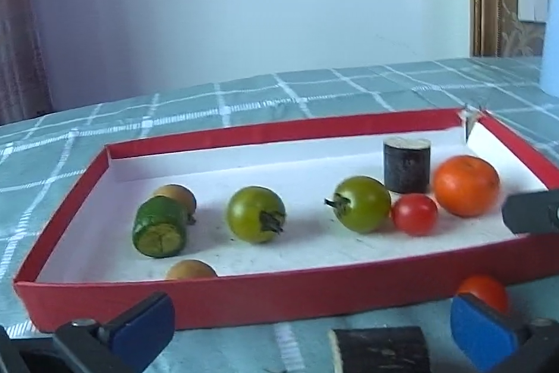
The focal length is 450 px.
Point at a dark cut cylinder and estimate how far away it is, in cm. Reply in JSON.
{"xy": [380, 367], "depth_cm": 14.5}
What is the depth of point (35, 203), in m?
0.325
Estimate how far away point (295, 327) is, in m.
0.205
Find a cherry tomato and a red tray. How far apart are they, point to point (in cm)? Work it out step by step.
Cherry tomato: at (416, 211), depth ≈ 25.7 cm
Red tray: at (82, 268), depth ≈ 24.4 cm
Offset across the image ≈ 20.5 cm
Depth offset = 25.7 - 24.4 = 1.3 cm
Total distance = √(offset across the image² + depth offset²) = √(20.5² + 1.3²) = 20.5 cm
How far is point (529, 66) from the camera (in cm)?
70.0
